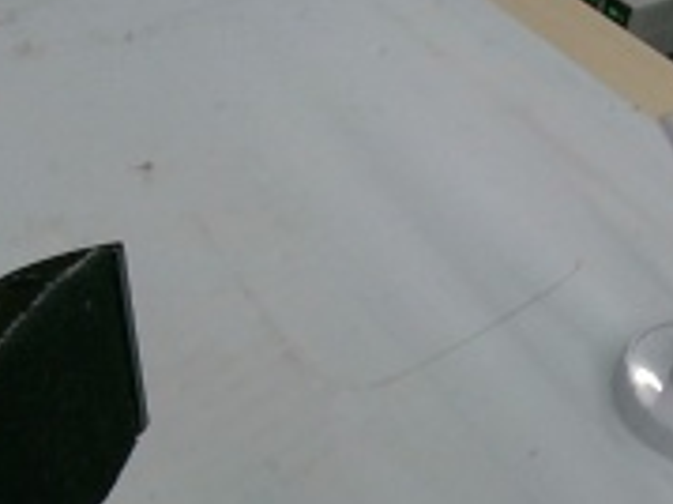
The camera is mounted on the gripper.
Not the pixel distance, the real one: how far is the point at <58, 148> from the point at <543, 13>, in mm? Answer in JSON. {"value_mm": 321}
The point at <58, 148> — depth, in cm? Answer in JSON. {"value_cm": 42}
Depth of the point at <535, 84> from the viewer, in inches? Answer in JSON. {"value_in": 18}
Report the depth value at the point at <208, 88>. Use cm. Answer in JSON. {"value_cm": 45}
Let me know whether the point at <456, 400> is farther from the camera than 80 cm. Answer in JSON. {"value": false}
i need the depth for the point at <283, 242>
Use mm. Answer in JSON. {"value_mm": 373}
